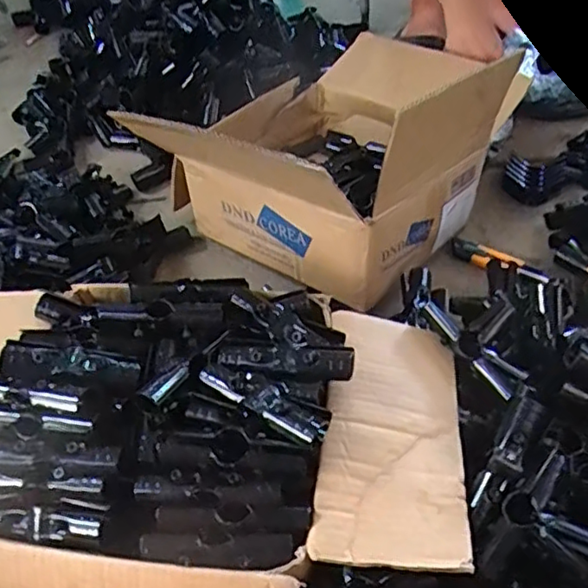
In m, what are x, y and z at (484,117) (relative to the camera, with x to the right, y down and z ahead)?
(0.245, -0.227, 0.807)

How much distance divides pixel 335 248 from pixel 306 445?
0.291m

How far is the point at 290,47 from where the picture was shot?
3.858ft

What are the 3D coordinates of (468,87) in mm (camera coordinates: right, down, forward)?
(199, -236, 718)

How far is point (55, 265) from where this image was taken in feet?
2.796

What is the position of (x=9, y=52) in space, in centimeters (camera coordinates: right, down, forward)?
(-60.7, -51.7, 134.1)

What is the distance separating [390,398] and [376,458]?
0.071 metres

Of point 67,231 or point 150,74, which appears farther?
point 150,74

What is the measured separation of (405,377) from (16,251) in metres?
0.530

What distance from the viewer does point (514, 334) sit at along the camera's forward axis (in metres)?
0.707

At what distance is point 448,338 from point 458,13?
2.001 ft

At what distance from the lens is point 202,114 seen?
1.079 metres

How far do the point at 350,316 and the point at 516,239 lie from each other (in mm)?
398

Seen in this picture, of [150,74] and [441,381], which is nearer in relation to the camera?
[441,381]

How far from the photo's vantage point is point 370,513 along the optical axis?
1.814 feet

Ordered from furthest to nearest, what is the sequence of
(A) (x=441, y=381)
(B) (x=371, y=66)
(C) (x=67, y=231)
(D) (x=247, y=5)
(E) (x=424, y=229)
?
(D) (x=247, y=5) > (B) (x=371, y=66) > (C) (x=67, y=231) > (E) (x=424, y=229) > (A) (x=441, y=381)

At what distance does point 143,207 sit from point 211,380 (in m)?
0.537

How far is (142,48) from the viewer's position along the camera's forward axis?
42.12 inches

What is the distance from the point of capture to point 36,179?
98.1cm

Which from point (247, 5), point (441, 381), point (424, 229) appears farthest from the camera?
point (247, 5)

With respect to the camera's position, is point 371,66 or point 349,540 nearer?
point 349,540

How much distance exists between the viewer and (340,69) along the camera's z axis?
3.386 ft

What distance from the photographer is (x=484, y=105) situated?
780mm
